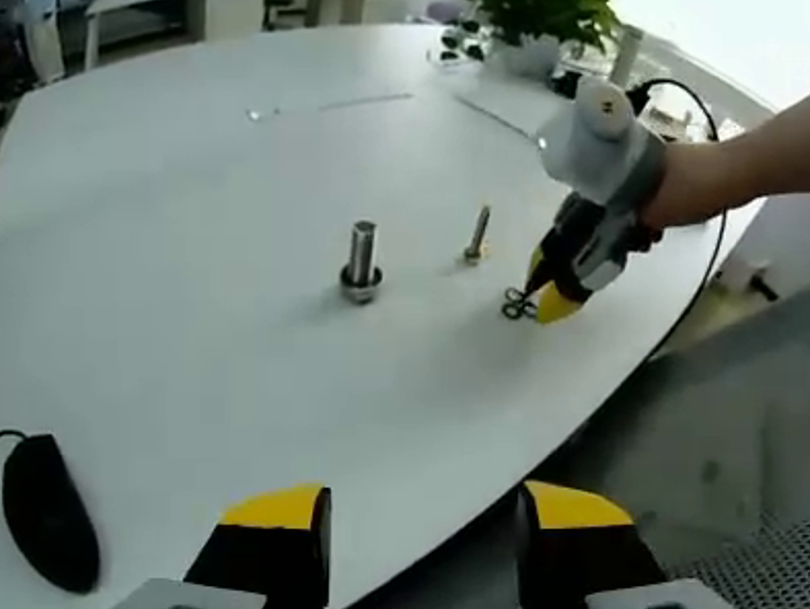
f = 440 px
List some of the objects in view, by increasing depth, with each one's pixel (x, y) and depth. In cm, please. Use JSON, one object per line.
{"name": "large silver metal bolt", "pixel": [360, 278], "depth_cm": 34.3}
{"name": "gray mesh chair", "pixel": [440, 11], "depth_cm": 312.5}

